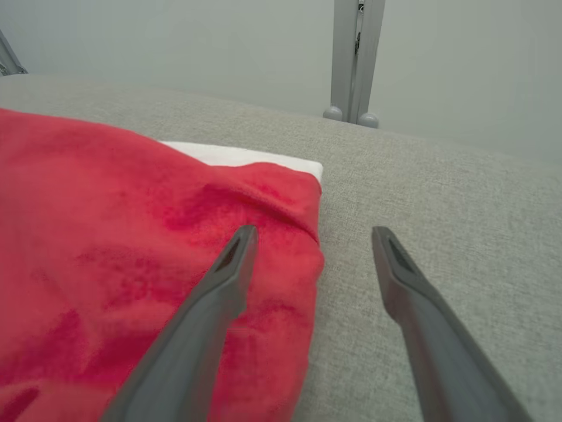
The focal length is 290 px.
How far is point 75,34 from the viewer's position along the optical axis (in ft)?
2.363

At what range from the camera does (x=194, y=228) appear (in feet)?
0.365

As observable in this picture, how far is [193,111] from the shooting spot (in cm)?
29.3

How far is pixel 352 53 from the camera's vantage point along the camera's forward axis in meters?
0.479

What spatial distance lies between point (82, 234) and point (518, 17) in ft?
1.737

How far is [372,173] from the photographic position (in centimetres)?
20.3

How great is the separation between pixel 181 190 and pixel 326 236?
0.082m

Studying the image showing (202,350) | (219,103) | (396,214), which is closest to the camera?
(202,350)

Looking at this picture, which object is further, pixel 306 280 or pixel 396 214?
pixel 396 214

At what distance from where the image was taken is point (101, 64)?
751 mm

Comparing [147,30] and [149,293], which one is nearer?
[149,293]

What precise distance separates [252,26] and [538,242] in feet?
1.804

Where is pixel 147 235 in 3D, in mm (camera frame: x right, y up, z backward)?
(-45, -9, -103)

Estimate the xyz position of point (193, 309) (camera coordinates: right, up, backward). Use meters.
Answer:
(-0.021, -0.024, -0.073)

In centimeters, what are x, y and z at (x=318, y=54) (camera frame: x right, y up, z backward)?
(6.7, 27.7, -50.4)

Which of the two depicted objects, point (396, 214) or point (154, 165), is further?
point (396, 214)

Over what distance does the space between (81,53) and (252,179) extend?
894mm

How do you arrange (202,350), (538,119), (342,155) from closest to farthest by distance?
(202,350), (342,155), (538,119)

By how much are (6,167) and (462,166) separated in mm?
266

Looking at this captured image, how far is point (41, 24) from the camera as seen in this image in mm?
748

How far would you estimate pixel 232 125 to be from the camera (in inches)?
10.50

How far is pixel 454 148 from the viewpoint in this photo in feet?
0.790

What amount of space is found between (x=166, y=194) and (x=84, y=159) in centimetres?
3.7
